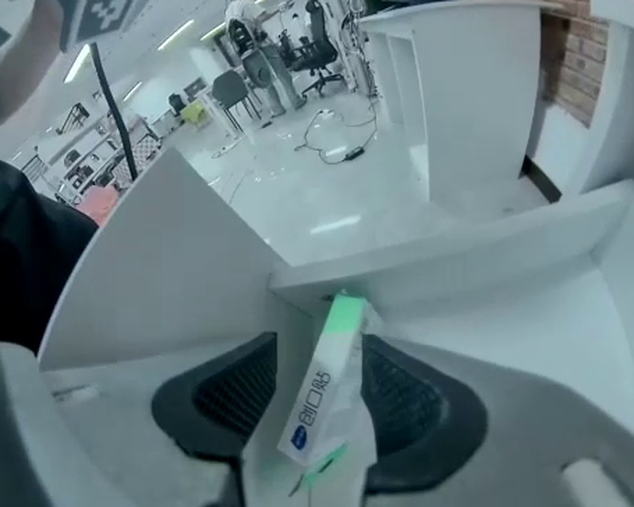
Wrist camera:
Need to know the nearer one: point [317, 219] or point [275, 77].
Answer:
point [317, 219]
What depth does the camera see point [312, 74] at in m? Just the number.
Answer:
2.3
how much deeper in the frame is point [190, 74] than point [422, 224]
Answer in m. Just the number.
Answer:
3.4
